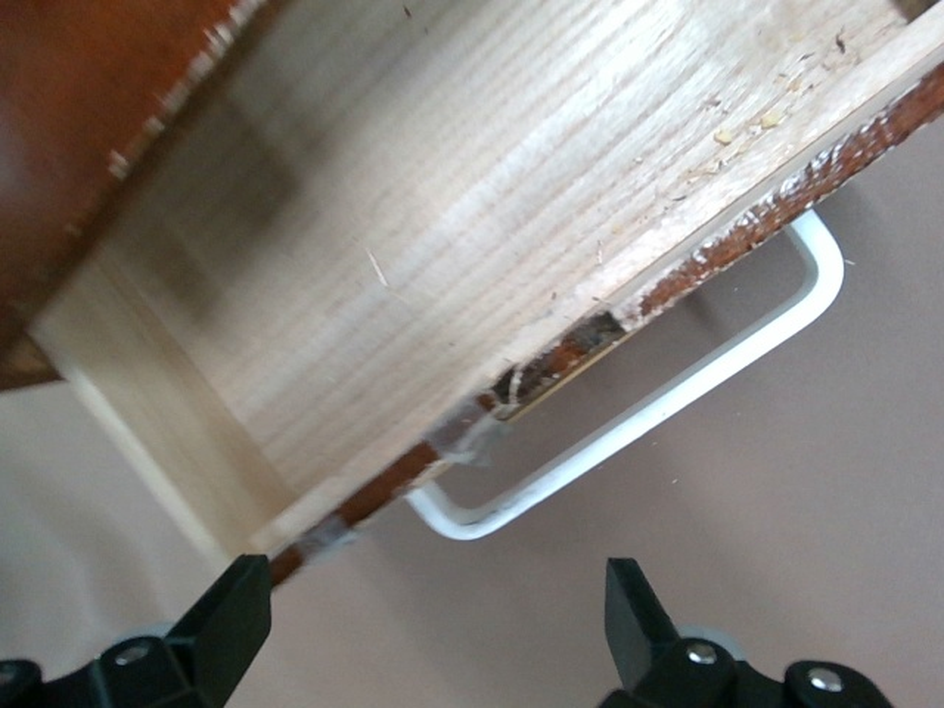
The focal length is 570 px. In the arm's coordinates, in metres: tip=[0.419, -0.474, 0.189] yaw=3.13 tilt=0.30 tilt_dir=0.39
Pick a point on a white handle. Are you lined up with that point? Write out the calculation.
White handle: pixel (463, 524)
Spot straight below the gripper: (492, 491)
Error right in the image ≈ -0.008 m
Error up in the image ≈ -0.009 m
Image right, in the arm's axes = (cos(yaw), sin(yaw)) = (cos(3.13), sin(3.13)) = (-1.000, 0.012)
Image up, in the arm's axes = (-sin(yaw), cos(yaw)) = (-0.012, -1.000)
Move = error right * image right + error up * image up = -0.008 * (-1.000, 0.012) + (-0.009) * (-0.012, -1.000) = (0.008, 0.009) m
New position = tip + move = (0.419, -0.474) + (0.008, 0.009) = (0.427, -0.465) m
Distance to move = sqrt(0.008^2 + 0.009^2) = 0.012 m
Lined up (within 0.02 m)? 0.012 < 0.02, so yes
